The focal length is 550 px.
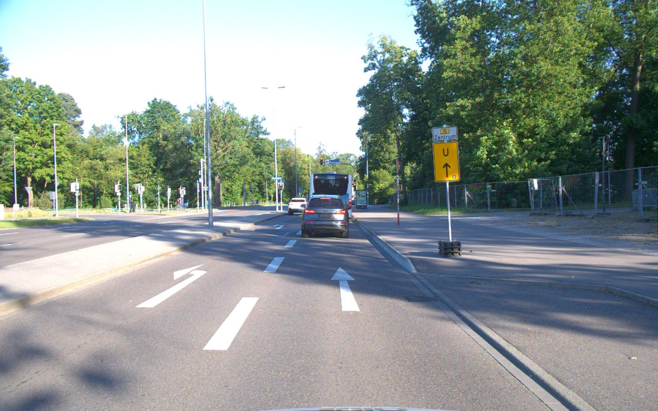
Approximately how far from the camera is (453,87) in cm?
4790

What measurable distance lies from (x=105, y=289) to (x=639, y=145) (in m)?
49.8

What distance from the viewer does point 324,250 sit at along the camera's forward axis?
16407mm

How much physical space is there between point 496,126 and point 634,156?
40.7 ft

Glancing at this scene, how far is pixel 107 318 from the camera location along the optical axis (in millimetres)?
6972

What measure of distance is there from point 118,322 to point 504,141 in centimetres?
3864

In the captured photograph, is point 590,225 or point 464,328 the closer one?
point 464,328

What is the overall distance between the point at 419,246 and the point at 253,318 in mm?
8953

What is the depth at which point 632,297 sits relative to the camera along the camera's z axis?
25.6 feet

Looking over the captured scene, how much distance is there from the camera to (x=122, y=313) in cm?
726

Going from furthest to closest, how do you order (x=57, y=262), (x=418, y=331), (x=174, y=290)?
1. (x=57, y=262)
2. (x=174, y=290)
3. (x=418, y=331)

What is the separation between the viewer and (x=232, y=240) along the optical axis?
65.4 ft

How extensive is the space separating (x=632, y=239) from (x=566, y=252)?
135 inches

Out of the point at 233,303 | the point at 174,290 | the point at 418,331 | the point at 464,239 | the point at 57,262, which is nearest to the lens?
the point at 418,331

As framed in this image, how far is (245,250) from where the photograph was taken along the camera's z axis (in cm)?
1601

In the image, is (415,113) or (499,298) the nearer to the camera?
(499,298)

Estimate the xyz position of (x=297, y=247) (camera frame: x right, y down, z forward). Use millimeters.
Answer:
(-1148, 1347, 17413)

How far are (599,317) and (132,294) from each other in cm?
670

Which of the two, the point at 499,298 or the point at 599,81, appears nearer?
the point at 499,298

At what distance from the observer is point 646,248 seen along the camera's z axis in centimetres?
1244

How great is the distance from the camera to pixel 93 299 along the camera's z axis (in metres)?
8.40

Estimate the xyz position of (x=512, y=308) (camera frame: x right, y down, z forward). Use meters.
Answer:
(2.45, 1.40, 7.61)

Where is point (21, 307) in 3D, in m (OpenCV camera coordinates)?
(-4.28, 1.36, 7.56)
